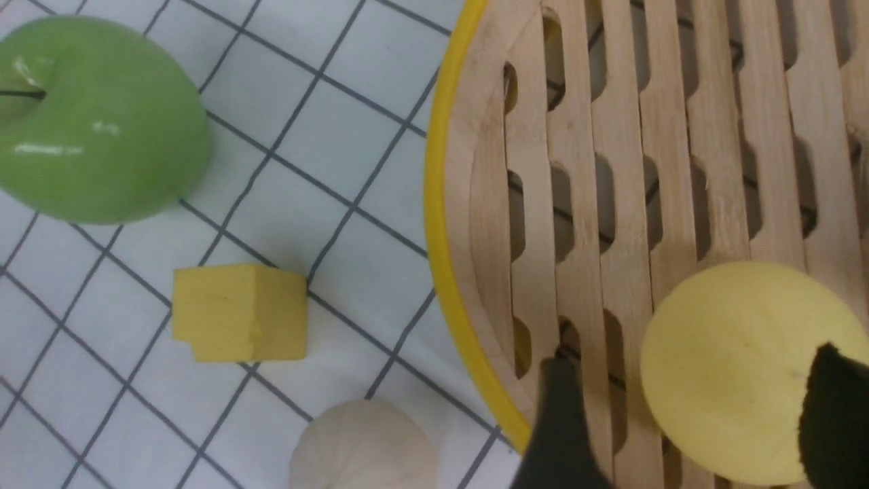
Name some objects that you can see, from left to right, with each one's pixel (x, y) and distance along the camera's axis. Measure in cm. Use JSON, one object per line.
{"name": "green apple", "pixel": [99, 123], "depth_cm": 22.2}
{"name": "yellow block", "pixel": [239, 312], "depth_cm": 22.6}
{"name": "beige round object", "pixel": [358, 444], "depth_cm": 20.6}
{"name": "round bamboo basket", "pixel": [584, 161], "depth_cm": 20.4}
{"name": "yellow round object", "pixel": [727, 357], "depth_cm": 15.5}

